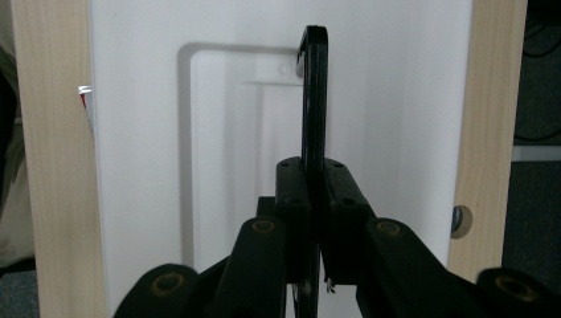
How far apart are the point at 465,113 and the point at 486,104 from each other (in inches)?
1.45

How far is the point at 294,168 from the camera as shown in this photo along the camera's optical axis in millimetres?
100

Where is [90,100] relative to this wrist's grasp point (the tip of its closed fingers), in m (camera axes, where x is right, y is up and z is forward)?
(-0.197, 0.068, 0.172)

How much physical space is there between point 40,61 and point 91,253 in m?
0.199

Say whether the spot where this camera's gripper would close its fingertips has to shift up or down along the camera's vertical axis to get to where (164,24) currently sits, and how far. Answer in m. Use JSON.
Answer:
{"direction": "up", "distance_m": 0.071}

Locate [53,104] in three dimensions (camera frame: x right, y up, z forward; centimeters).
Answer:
(-22.2, 5.5, 28.0)

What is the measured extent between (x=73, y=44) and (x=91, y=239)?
19.8 centimetres

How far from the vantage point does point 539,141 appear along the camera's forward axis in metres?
1.278

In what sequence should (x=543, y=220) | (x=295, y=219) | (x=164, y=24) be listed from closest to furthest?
(x=295, y=219) < (x=164, y=24) < (x=543, y=220)

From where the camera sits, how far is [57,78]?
0.278m

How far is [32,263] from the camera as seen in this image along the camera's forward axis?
434mm

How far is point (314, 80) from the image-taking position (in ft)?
0.284

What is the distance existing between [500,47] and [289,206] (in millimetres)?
465

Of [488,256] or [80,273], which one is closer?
[80,273]

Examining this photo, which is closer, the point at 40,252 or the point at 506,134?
the point at 40,252

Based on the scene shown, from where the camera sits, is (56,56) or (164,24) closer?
(164,24)

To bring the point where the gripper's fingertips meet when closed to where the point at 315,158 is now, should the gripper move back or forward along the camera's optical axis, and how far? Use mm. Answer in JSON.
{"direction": "back", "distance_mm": 21}

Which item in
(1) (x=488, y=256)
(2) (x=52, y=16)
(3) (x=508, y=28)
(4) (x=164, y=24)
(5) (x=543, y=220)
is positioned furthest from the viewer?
(5) (x=543, y=220)

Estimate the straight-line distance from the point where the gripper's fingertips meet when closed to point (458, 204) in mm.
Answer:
389

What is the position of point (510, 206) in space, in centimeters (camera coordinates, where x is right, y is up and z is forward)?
(103.3, -20.6, 127.5)

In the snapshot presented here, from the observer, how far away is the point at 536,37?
3.963ft

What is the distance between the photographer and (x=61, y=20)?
0.273m

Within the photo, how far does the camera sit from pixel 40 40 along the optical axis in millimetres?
271

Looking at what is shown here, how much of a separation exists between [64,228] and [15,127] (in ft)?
0.533

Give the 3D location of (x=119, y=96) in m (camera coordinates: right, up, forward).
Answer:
(-0.076, 0.030, 0.136)

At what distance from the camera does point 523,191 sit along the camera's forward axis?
127.9 cm

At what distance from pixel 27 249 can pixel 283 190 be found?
431 millimetres
